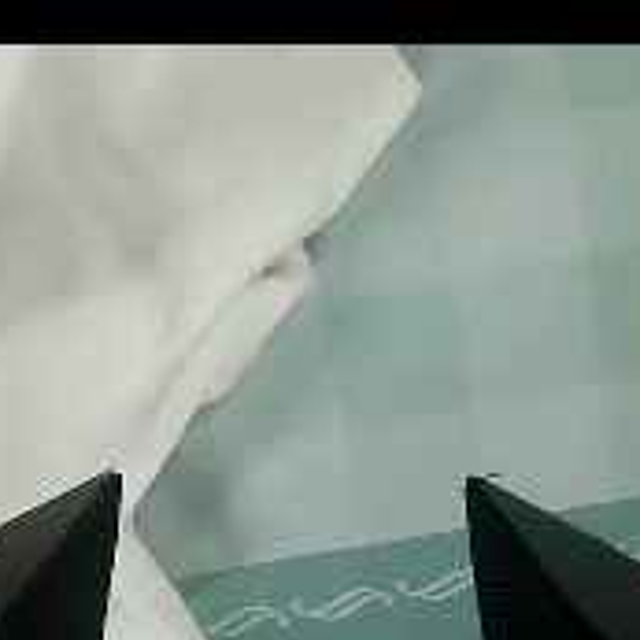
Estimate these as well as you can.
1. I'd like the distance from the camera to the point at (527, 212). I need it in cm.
25.6
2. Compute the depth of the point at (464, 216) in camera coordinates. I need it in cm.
25.6
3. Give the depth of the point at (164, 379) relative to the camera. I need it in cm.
26.7
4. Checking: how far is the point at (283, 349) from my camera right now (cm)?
26.5
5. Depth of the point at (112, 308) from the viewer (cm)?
26.3
